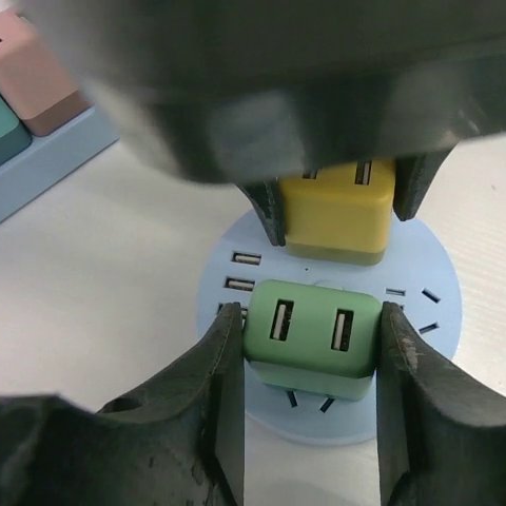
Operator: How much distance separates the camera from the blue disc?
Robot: 19.3 cm from the camera.
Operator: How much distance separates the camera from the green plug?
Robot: 12.9 cm from the camera.
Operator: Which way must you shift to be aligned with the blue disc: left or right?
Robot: right
